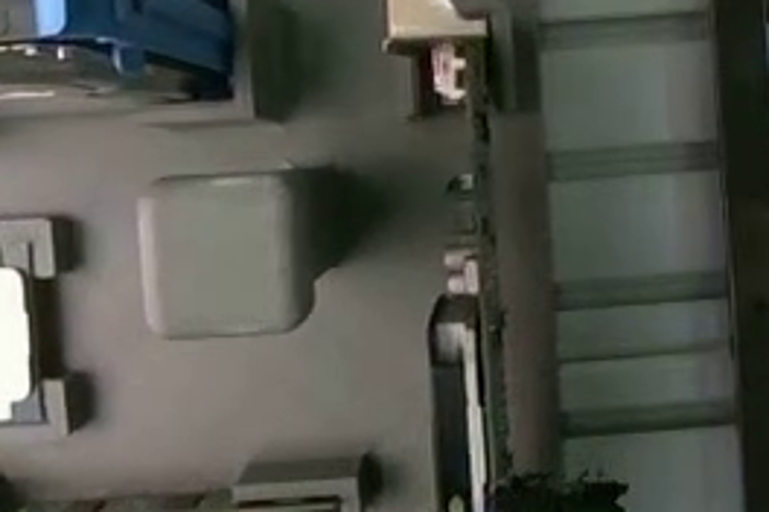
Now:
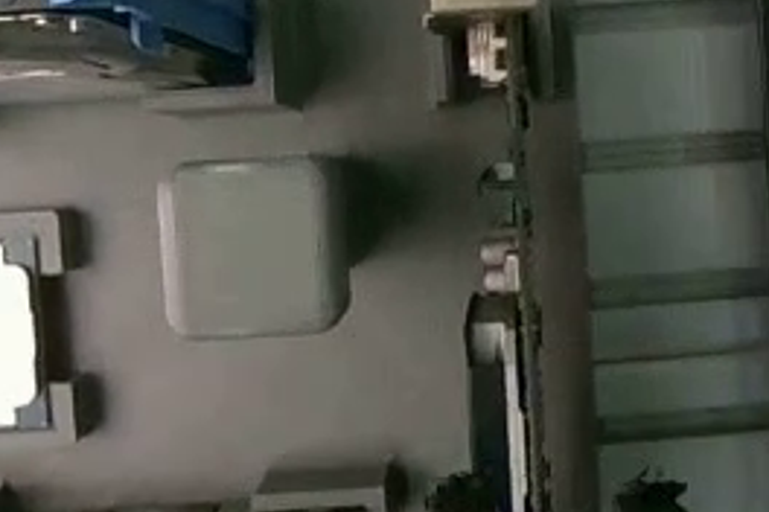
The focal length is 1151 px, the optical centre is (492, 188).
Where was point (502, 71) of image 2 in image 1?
[461, 90]
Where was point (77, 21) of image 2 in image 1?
[63, 50]
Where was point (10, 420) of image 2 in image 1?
[6, 414]
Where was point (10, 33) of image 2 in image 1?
[2, 61]
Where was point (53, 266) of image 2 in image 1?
[46, 269]
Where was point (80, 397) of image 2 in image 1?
[71, 393]
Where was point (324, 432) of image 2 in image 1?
[303, 426]
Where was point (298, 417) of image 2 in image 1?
[278, 412]
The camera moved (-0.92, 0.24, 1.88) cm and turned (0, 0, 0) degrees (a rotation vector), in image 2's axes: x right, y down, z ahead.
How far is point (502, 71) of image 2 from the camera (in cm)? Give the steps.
In image 1: (461, 90)
Lens distortion: small
Corrected for the turn = (461, 90) rotated by (0, 0, 0) degrees = (461, 90)
Disparity in x = 461 − 502 = -41 px
Pixels from centre = 461 − 492 = -31 px
Depth = (focal length × move right − pixels from centre × move ahead) ÷ disparity = (1151 × (-0.92) − (-31) × 1.88) ÷ (-41) = (-1058.92 − (-58.28)) ÷ (-41) = -1000.64 ÷ (-41) = 24.4 cm
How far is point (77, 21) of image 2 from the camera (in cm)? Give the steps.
In image 1: (63, 50)
Lens distortion: small
Corrected for the turn = (63, 50) rotated by (0, 0, 0) degrees = (63, 50)
Disparity in y = 50 − 21 = 29 px
Pixels from centre = 50 − 188 = -138 px
Depth = (focal length × move down − pixels from centre × move ahead) ÷ disparity = (1151 × 0.24 − (-138) × 1.88) ÷ 29 = (276.24 − (-259.44)) ÷ 29 = 535.68 ÷ 29 = 18.5 cm
